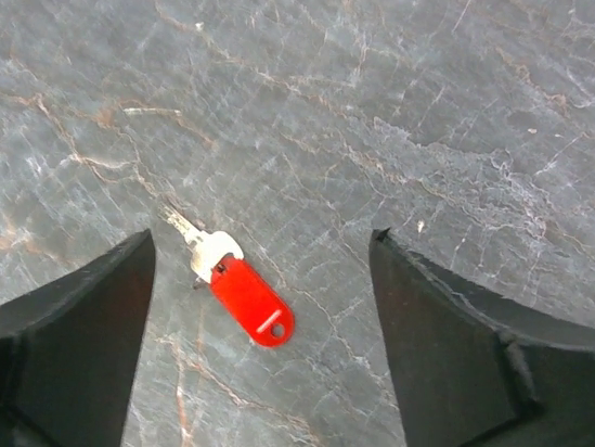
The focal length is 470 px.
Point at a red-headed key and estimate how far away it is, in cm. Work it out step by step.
Location: (260, 311)
Endpoints: (175, 209), (286, 341)
Apparent size = √((286 − 175)² + (341 − 209)²) = 172 px
Real size ≈ 8.6 cm
Distance = focal length × real size ÷ apparent size = 470 × 8.6 ÷ 172 = 23.5 cm
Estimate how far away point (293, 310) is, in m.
0.221
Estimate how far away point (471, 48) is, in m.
0.248
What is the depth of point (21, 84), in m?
0.280
